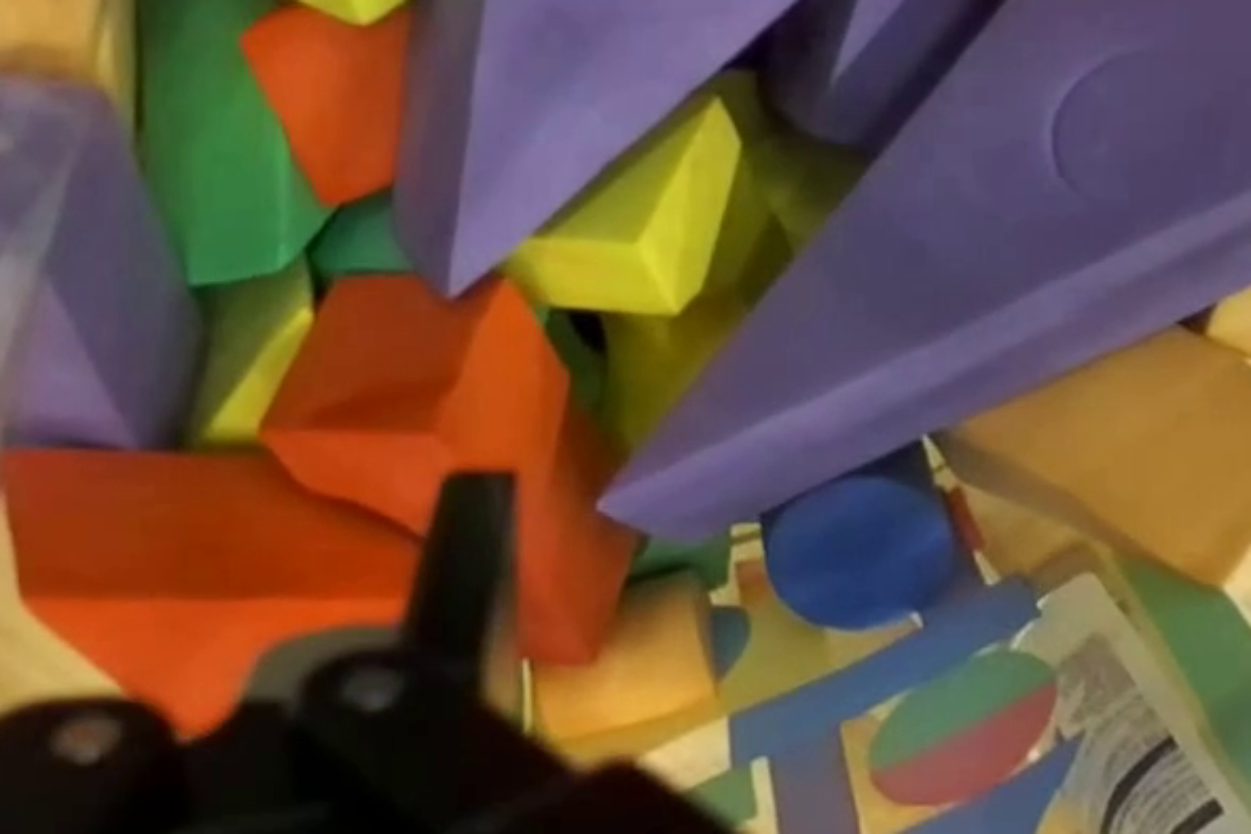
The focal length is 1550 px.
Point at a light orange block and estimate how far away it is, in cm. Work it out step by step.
Pixel: (1165, 445)
Opposite edges: (1095, 536), (1180, 330)
Apparent size = sqrt((1180 - 1095)^2 + (536 - 330)^2) = 223 px
Physical size: about 3.9 cm
Depth = focal length * physical size / apparent size = 1550 * 3.9 / 223 = 27.1 cm
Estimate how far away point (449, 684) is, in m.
0.115
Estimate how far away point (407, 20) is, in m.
0.276
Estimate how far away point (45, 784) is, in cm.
9.9
